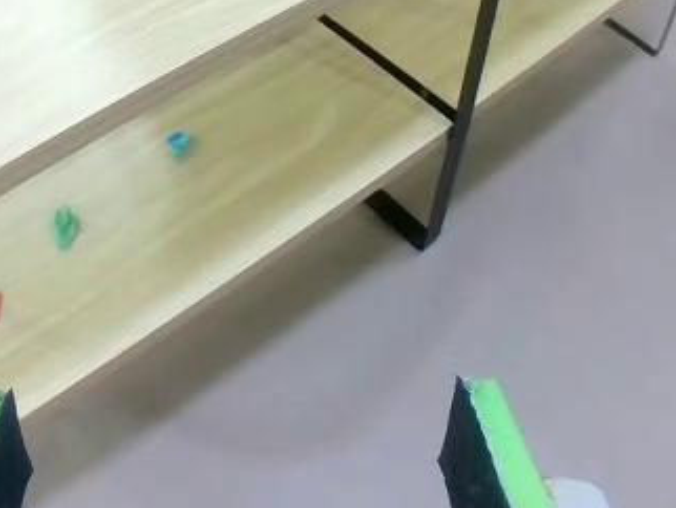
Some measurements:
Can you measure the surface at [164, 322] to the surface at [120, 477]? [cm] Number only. 17.5
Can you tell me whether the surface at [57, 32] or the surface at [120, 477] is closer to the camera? surface at [57, 32]
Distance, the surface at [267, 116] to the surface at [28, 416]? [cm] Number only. 26.0
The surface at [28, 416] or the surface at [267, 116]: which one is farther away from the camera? surface at [267, 116]
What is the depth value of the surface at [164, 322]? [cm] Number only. 43.4
